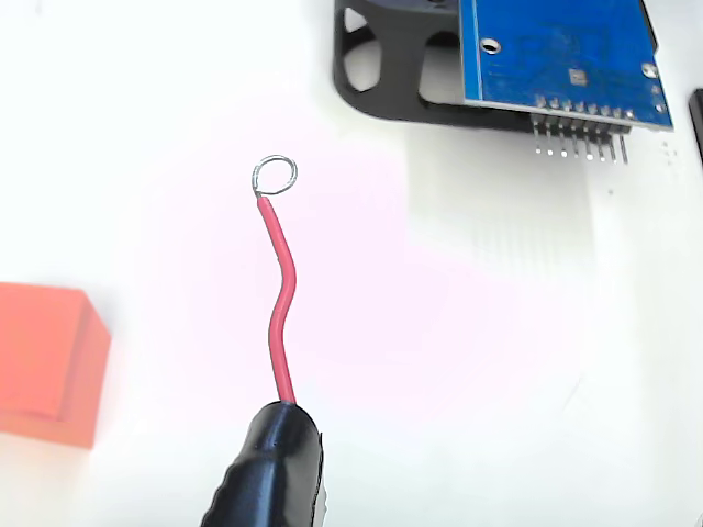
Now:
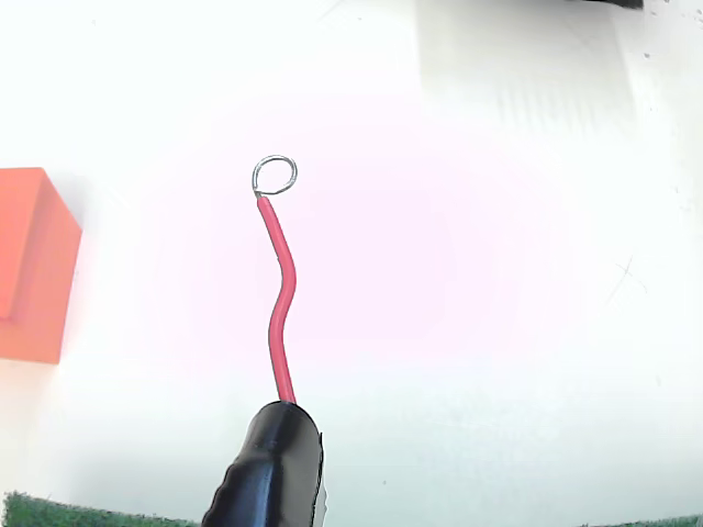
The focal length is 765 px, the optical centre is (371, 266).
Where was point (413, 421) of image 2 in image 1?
[388, 513]
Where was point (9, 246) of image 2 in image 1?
[57, 356]
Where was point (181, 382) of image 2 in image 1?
[198, 472]
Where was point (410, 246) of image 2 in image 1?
[391, 369]
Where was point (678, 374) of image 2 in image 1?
[611, 481]
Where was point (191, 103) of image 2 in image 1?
[207, 227]
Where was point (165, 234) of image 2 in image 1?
[184, 346]
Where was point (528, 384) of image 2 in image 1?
[483, 487]
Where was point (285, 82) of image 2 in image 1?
[289, 214]
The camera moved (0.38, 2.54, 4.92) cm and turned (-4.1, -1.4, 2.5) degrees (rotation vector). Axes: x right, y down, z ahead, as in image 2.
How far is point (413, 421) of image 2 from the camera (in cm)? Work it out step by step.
In image 1: (388, 513)
Lens distortion: too large to triangulate
Depth ≈ 22.5 cm
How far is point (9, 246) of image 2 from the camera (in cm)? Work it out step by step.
In image 1: (57, 356)
Lens distortion: too large to triangulate
Depth ≈ 20.4 cm
